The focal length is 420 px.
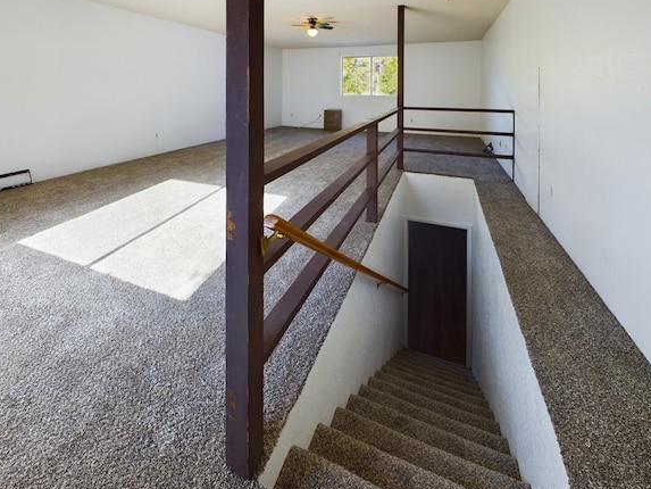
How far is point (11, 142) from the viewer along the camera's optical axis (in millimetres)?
4682

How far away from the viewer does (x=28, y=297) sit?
2302 millimetres

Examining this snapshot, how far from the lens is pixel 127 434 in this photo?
1.37 m

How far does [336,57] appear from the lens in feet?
32.9

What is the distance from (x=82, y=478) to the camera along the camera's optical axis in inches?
47.8

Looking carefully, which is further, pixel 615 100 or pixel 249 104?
pixel 615 100

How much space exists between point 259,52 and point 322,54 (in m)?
10.1

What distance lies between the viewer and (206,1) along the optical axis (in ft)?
17.4

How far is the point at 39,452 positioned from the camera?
1.31m

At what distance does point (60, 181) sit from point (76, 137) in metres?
0.73

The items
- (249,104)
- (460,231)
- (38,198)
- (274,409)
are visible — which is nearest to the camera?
(249,104)

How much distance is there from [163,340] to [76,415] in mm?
483

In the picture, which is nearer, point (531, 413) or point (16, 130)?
point (531, 413)

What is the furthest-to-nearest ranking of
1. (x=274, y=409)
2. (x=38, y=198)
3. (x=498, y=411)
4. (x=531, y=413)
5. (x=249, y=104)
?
(x=38, y=198) > (x=498, y=411) > (x=531, y=413) > (x=274, y=409) > (x=249, y=104)

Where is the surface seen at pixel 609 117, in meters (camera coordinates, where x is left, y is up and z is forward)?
(-1.46, 0.65, 2.11)

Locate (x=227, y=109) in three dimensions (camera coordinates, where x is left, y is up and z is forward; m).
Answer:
(0.23, 0.32, 0.99)

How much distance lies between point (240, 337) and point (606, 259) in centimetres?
198

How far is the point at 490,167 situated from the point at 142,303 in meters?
4.74

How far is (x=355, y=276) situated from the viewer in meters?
2.56

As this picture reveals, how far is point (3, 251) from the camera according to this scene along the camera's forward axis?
292cm

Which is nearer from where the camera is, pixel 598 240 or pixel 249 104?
pixel 249 104

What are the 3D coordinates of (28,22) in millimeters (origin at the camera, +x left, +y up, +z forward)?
(3228, 2421, 4636)

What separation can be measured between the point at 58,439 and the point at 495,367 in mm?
2528
